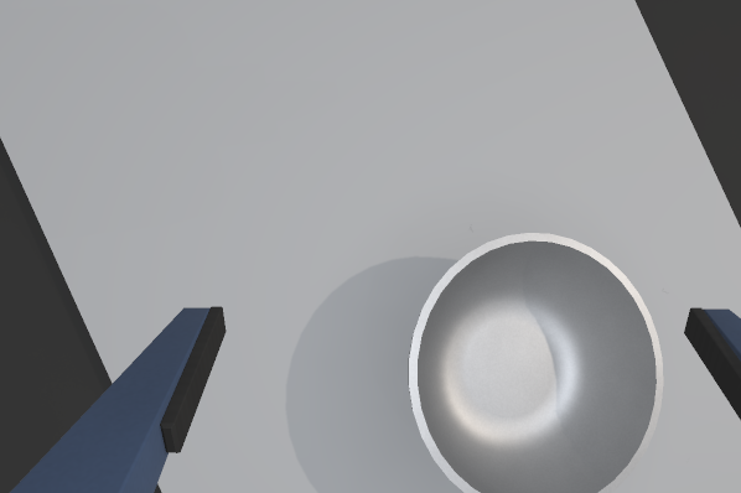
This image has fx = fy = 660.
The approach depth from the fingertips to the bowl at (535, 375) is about eleven centimetres.
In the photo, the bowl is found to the right of the gripper.
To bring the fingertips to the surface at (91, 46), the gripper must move twelve centimetres to the left, two centimetres up and fifteen centimetres forward.
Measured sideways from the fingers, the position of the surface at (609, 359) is seven centimetres to the right.
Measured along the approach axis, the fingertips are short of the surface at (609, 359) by eleven centimetres.
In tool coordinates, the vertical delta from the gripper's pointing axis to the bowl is ten centimetres down.
